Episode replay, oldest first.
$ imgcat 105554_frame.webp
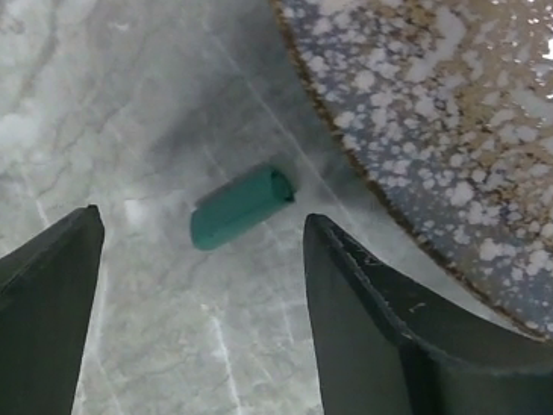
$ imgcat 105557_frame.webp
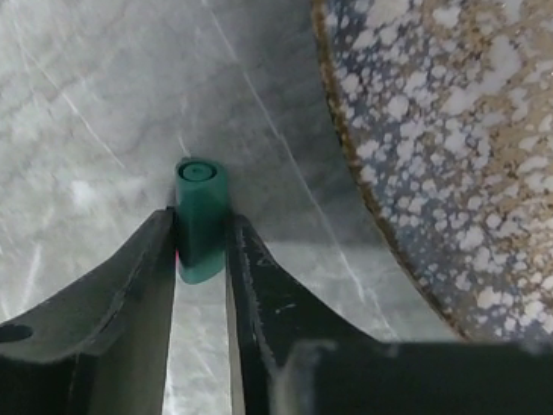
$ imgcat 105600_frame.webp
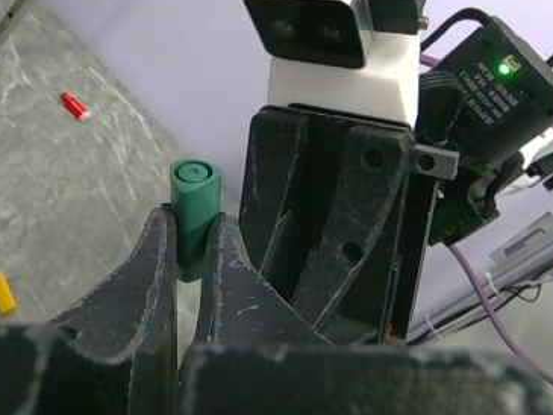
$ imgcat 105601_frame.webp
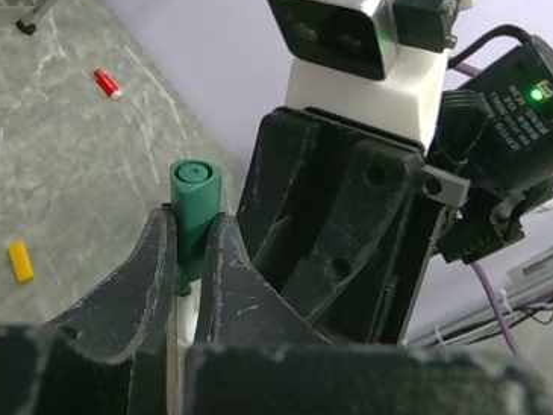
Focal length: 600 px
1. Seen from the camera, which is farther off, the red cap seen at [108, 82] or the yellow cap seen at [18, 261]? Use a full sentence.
Of the red cap seen at [108, 82] and the yellow cap seen at [18, 261], the one sitting further away is the red cap.
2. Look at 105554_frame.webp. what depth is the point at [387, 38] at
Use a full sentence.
The point at [387, 38] appears at a camera distance of 0.124 meters.
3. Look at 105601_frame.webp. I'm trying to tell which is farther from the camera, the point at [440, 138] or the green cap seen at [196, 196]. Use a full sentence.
In terms of distance to the camera, between the point at [440, 138] and the green cap seen at [196, 196] the larger belongs to the point at [440, 138].
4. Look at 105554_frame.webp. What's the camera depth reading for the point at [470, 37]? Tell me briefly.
The depth of the point at [470, 37] is 0.124 meters.
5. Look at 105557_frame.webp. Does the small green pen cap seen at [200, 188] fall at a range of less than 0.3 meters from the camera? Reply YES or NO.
YES
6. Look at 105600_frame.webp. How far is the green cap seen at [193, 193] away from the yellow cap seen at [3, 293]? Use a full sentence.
The estimated distance from the yellow cap seen at [3, 293] to the green cap seen at [193, 193] is 0.359 meters.
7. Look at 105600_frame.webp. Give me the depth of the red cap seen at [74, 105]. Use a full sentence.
Measured from the camera, the red cap seen at [74, 105] is 0.664 meters away.
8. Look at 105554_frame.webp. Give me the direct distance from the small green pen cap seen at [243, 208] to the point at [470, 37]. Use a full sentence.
The Euclidean distance from the small green pen cap seen at [243, 208] to the point at [470, 37] measures 0.072 meters.
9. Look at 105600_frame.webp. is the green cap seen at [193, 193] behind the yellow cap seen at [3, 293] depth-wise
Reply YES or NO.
NO
